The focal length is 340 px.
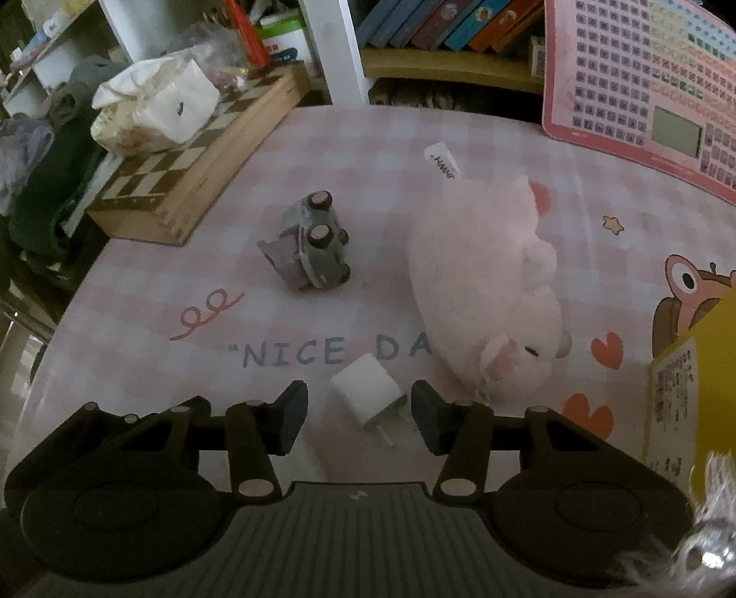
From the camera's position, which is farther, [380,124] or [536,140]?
[380,124]

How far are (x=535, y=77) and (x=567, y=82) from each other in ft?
0.167

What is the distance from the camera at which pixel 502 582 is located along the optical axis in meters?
0.032

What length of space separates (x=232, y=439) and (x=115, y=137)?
333 millimetres

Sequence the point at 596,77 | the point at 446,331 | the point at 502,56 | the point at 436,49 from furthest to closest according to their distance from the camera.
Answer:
the point at 436,49, the point at 502,56, the point at 596,77, the point at 446,331

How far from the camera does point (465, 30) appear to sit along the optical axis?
0.918 feet

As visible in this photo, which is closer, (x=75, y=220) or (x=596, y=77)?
(x=596, y=77)

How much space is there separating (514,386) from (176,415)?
0.128m

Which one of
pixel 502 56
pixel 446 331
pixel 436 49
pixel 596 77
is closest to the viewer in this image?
pixel 446 331

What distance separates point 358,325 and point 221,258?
0.416ft

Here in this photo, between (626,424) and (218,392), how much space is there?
0.240 meters

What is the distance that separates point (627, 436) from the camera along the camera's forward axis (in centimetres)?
13.4

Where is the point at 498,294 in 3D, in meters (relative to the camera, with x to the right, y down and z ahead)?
(0.058, -0.005, 0.131)

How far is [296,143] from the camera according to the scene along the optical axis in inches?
12.38

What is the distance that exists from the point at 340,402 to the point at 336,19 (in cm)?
34.4

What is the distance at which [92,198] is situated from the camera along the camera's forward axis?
304 mm

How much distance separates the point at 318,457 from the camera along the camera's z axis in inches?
6.51

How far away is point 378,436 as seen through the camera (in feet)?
0.544

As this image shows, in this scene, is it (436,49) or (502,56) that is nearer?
(502,56)

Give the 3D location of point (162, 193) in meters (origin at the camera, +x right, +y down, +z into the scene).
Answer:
(-0.156, -0.092, 0.237)

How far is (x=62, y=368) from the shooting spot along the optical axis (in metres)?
0.231

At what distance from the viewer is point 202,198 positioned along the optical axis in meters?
0.273

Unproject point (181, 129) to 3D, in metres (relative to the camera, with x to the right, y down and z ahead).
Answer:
(-0.165, -0.169, 0.266)
